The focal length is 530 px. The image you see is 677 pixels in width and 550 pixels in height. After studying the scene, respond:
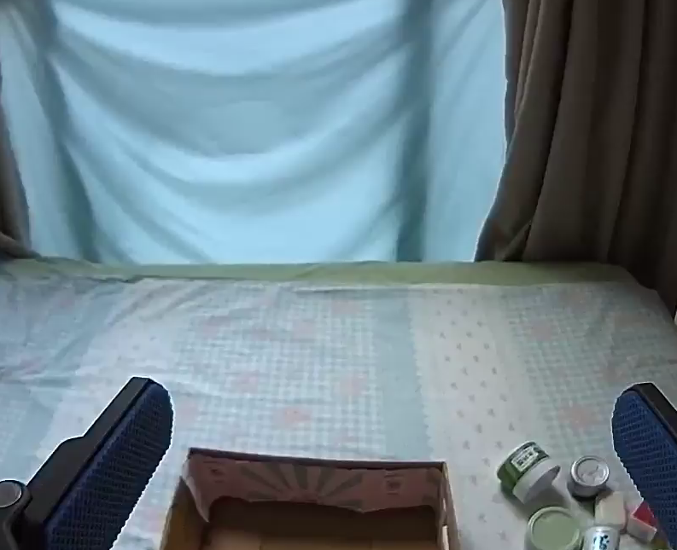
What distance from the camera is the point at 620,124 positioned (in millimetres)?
917

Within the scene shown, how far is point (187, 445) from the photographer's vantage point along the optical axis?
728 millimetres

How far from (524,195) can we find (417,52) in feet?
1.288

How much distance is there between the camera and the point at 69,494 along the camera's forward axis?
0.078 metres

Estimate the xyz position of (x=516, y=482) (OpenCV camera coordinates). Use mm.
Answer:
(219, 269, 607)

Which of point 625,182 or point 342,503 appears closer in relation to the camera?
point 342,503

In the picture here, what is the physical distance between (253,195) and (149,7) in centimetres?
52.4

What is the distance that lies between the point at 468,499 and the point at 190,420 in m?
0.422

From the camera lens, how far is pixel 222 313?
985 mm

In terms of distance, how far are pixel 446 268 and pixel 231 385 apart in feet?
1.685

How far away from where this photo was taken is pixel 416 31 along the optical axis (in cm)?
104.9

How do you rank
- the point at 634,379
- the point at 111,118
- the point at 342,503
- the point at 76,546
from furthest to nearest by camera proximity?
the point at 111,118 → the point at 634,379 → the point at 342,503 → the point at 76,546

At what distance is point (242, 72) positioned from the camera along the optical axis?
1.115 metres

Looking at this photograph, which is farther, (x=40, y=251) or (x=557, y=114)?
(x=40, y=251)

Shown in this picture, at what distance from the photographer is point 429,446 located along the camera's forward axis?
71.6 centimetres

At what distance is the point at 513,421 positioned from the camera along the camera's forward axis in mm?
738

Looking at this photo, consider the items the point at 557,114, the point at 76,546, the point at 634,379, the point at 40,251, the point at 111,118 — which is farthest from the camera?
the point at 40,251

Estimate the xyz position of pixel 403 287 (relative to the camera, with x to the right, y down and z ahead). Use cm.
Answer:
(12.7, 2.5, 102.7)

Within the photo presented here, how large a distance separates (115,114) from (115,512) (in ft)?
4.171

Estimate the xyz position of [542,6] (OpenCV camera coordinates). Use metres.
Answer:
(0.356, -0.478, 0.796)

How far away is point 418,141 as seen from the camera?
118.3 cm

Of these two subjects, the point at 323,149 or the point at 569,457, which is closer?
the point at 569,457

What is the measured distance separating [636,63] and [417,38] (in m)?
0.475
